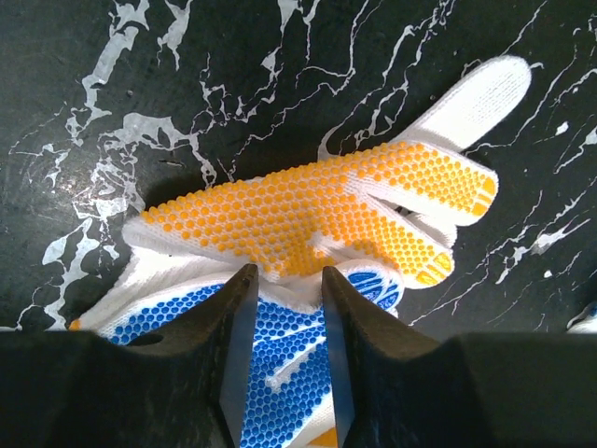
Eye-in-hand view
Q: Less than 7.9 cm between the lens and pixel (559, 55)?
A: no
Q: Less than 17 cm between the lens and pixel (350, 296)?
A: yes
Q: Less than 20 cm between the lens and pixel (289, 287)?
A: yes
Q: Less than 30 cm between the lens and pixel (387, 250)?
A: yes
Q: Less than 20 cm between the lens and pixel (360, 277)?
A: yes
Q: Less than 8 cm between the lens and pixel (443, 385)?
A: yes
